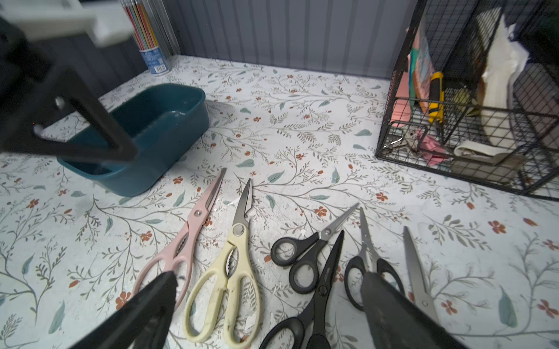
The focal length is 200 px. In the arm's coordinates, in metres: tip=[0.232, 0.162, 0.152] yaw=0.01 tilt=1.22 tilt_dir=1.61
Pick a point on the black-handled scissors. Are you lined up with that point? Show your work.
Black-handled scissors: pixel (300, 245)
Spot straight below the gripper: (285, 327)
Gap right in the picture ≈ 0.022 m
Gap up in the picture ≈ 0.076 m
Picture right, in the arm's axes = (cos(yaw), sin(yaw)) = (cos(0.01), sin(0.01)) = (1.000, 0.010)
Picture up, in the arm's axes = (-sin(yaw), cos(yaw)) = (-0.010, 1.000)
Move = gap right × picture right + gap up × picture up = 0.022 × (1.000, 0.010) + 0.076 × (-0.010, 1.000) = (0.021, 0.076) m
New position = tip + move = (0.232, 0.162) + (0.021, 0.076) = (0.253, 0.238) m
Length of the move = √(0.021² + 0.076²) = 0.079 m
Lined up (within 0.02 m)? 0.079 ≥ 0.02, so no
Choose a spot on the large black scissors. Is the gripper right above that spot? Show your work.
Large black scissors: pixel (381, 267)
Spot straight below the gripper: (285, 327)
Gap right in the picture ≈ 0.111 m
Gap up in the picture ≈ 0.050 m
Picture right, in the arm's axes = (cos(yaw), sin(yaw)) = (cos(0.01), sin(0.01)) = (1.000, 0.010)
Picture up, in the arm's axes = (-sin(yaw), cos(yaw)) = (-0.010, 1.000)
Move = gap right × picture right + gap up × picture up = 0.111 × (1.000, 0.010) + 0.050 × (-0.010, 1.000) = (0.111, 0.051) m
New position = tip + move = (0.232, 0.162) + (0.111, 0.051) = (0.343, 0.213) m
Length of the move = √(0.111² + 0.051²) = 0.122 m
Lined up (within 0.02 m)? 0.122 ≥ 0.02, so no
